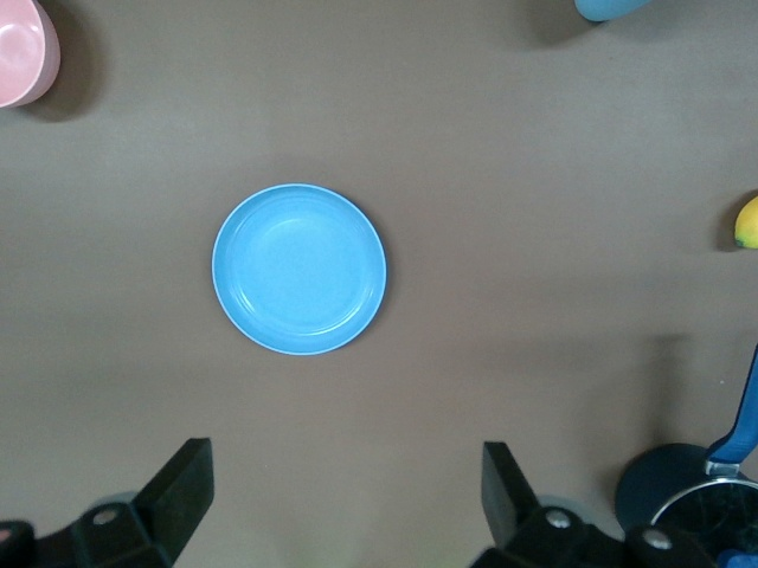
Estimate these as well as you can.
<question>From this vantage point, how far off is the blue plate near (299, 255)? I need it in cm.</question>
<answer>53.8 cm.</answer>
<question>How far left/right must the TCP travel to sit in line with the blue plate near (299, 255)? I need it in cm.</question>
<answer>Left by 8.3 cm.</answer>
<question>Up or down relative to the camera picture to get the arm pointing at the blue plate near (299, 255)?</question>
<answer>Up.</answer>
